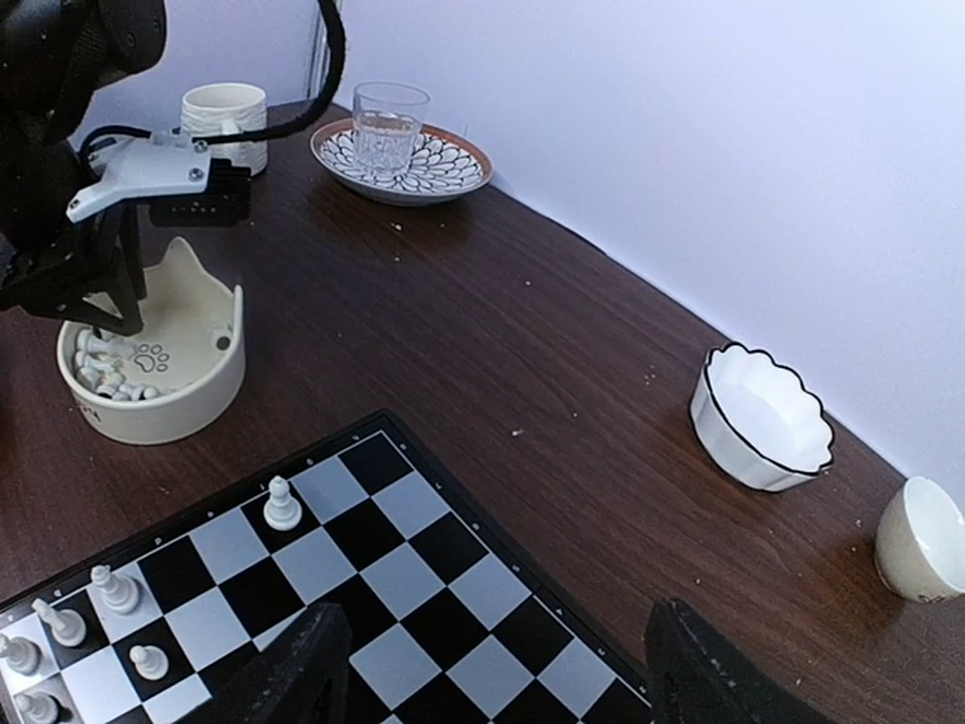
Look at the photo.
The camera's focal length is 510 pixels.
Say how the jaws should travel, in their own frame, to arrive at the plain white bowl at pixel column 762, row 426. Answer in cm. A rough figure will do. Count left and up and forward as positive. -24, -13, 29
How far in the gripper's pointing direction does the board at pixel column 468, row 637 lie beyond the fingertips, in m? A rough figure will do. 0.09
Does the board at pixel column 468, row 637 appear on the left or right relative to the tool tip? left
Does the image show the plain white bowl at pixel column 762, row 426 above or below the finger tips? Above
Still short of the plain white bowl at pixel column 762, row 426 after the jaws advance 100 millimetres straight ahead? Yes
